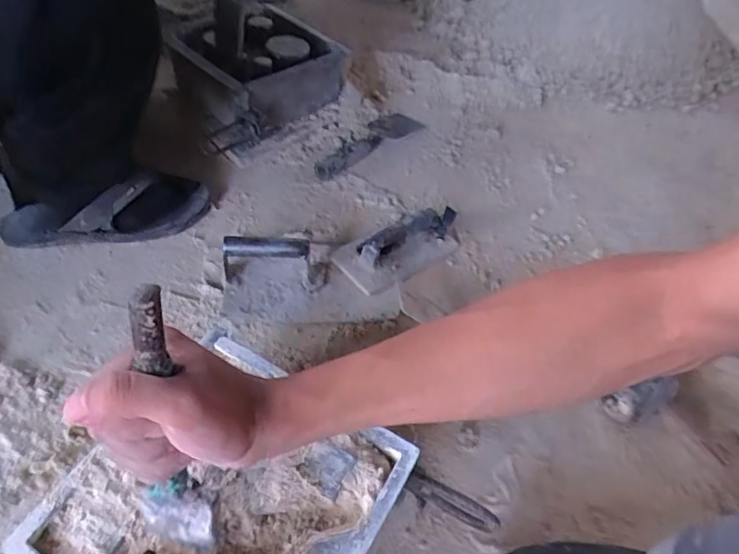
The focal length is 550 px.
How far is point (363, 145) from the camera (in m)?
0.923
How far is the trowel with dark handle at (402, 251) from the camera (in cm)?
75.2
